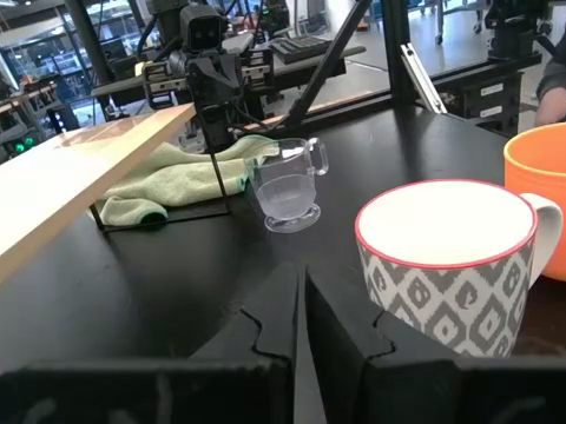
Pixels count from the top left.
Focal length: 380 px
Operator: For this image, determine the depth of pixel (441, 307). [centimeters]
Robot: 17.5
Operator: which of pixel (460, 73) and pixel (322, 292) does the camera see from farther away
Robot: pixel (460, 73)
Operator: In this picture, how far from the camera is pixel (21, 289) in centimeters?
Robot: 45.6
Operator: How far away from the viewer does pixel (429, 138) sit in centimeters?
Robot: 56.1
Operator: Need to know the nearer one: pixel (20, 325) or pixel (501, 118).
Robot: pixel (20, 325)
